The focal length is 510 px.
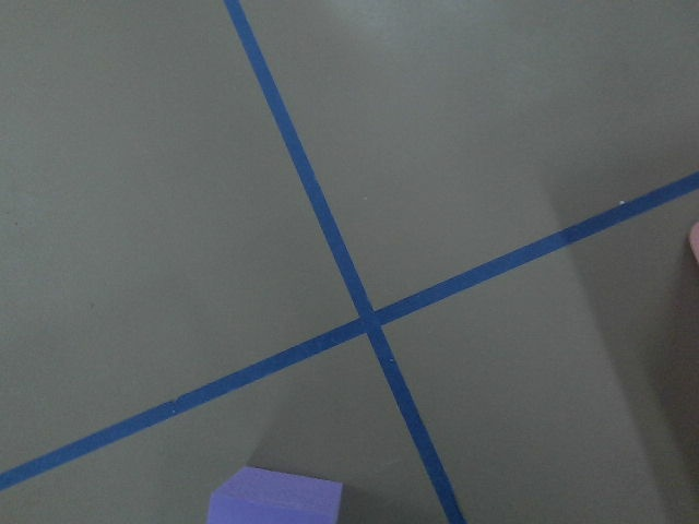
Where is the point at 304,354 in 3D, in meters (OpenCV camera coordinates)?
(-0.029, 0.057, 0.319)

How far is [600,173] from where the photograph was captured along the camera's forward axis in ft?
1.060

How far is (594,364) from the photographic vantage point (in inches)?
12.03

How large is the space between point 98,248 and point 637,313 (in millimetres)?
347

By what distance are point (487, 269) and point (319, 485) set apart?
165mm

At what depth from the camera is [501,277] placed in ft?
1.041

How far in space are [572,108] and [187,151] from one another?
25.8cm

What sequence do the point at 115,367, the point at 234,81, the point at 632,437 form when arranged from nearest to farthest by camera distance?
1. the point at 632,437
2. the point at 115,367
3. the point at 234,81

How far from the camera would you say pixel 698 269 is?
30.9 centimetres

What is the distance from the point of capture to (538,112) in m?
0.332

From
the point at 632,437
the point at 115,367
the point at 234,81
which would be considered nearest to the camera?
the point at 632,437

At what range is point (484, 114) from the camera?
1.097 feet

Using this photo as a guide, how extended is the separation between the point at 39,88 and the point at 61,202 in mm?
88

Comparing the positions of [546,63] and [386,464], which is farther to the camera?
[546,63]

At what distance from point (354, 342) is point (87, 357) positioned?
17.4 centimetres

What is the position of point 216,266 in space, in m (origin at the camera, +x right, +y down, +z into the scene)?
(-0.087, 0.002, 0.332)

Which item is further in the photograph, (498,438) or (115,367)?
(115,367)

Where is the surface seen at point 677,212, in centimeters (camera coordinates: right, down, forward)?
(20.5, -3.2, 31.5)

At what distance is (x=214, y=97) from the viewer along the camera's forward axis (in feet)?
1.148

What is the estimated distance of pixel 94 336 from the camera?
0.332 m

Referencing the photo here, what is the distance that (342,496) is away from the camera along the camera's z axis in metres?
0.305

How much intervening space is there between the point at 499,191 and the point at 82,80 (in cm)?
30.1

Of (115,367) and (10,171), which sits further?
(10,171)
